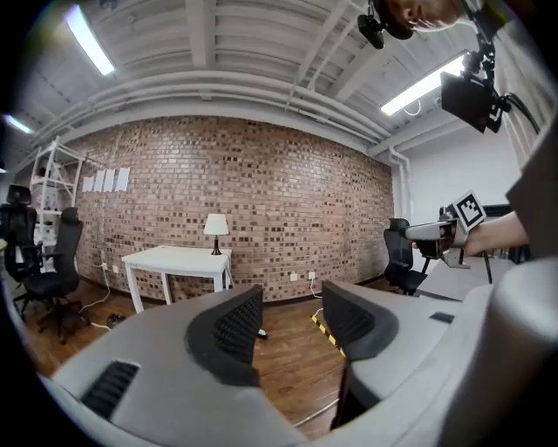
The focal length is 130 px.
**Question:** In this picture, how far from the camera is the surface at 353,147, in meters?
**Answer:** 1.847 meters

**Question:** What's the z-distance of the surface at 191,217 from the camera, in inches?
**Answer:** 46.0 inches

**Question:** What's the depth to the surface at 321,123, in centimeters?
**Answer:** 165.6 centimeters

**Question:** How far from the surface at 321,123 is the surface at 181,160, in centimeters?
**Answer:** 190.2 centimeters

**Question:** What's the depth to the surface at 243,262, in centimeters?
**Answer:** 132.7 centimeters

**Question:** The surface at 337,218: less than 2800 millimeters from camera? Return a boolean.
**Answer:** True

